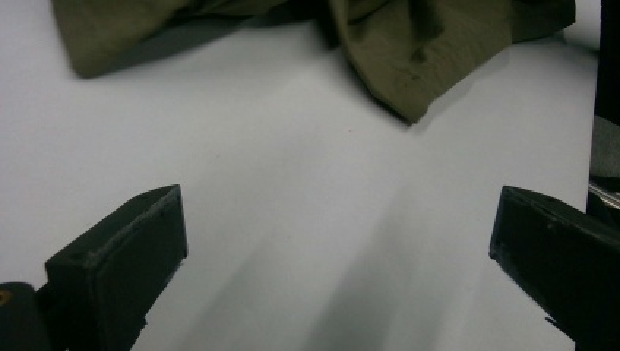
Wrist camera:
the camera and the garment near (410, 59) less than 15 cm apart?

No.

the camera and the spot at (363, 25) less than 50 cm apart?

Yes.

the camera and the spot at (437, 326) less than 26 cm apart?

Yes.

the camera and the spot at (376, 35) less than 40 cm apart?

Yes.

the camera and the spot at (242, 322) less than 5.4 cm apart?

No.

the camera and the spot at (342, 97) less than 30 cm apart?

Yes.

